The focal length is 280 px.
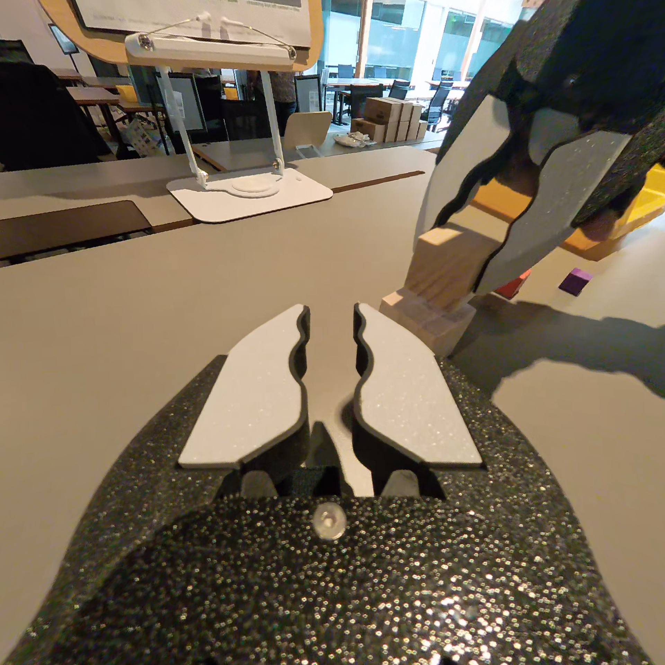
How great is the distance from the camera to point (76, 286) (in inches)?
10.22

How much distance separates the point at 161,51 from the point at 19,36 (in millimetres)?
8275

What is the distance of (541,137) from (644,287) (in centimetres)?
32.4

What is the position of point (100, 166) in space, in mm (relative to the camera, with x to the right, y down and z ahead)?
(-1378, -991, 1661)

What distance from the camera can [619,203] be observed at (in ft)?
0.470

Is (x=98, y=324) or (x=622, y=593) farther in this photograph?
(x=98, y=324)

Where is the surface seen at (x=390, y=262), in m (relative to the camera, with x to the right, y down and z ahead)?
(0.070, -0.085, 0.337)

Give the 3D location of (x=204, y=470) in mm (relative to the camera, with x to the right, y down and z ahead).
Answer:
(-28, 31, 62)

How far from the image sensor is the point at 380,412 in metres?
0.076

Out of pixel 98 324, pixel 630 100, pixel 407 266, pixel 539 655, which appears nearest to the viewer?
pixel 539 655

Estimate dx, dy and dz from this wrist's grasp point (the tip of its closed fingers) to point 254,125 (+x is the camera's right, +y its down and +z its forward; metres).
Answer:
(-0.624, -1.648, 2.094)

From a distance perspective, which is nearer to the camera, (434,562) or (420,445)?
(434,562)

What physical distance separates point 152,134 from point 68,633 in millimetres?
4589

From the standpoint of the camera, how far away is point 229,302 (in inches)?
10.31

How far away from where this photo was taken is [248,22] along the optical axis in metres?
0.362

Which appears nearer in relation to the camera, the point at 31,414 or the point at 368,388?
the point at 368,388

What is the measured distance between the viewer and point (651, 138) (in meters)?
0.121

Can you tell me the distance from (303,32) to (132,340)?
19.21 inches

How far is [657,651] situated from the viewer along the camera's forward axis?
0.126 meters

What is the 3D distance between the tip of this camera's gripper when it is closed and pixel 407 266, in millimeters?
220

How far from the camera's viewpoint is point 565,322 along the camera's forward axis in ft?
0.929

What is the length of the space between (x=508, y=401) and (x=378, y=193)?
411 millimetres

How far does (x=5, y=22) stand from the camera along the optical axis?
4587mm

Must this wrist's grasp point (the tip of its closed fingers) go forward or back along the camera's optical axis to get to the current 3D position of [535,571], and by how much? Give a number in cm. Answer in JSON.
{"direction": "back", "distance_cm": 9.9}

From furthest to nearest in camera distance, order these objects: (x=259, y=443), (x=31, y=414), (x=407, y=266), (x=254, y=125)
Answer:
(x=254, y=125) → (x=407, y=266) → (x=31, y=414) → (x=259, y=443)

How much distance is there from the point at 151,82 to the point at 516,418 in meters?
3.635

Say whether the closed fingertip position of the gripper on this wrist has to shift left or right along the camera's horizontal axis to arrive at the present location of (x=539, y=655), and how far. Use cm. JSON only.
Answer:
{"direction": "right", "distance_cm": 2.8}
